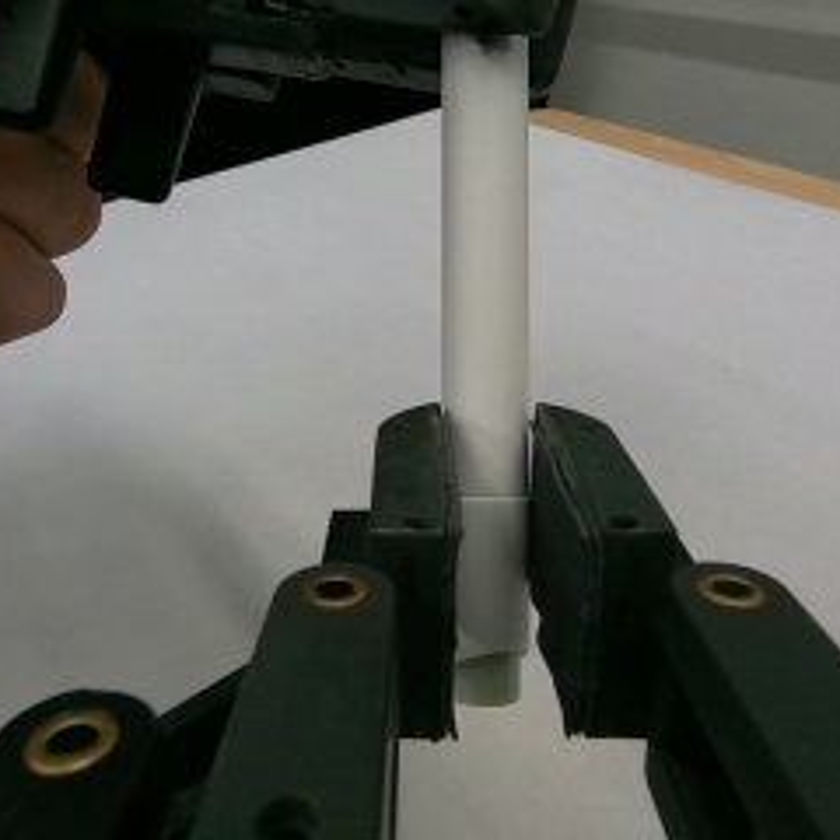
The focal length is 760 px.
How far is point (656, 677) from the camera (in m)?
0.076
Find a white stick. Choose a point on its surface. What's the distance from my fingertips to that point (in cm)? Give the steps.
Where the fingertips would meet: at (481, 478), depth ≈ 11.2 cm
White stick: at (481, 64), depth ≈ 9.3 cm
Forward = object depth - fingertip depth = 9.3 - 11.2 = -1.9 cm
Right of the fingertips ≈ -0.2 cm
Down from the fingertips ≈ -5.2 cm
Straight-line distance = √(forward² + right² + down²) = √((-1.9)² + (-0.2)² + (-5.2)²) = 5.5 cm
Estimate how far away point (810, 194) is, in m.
0.482
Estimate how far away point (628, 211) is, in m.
0.434
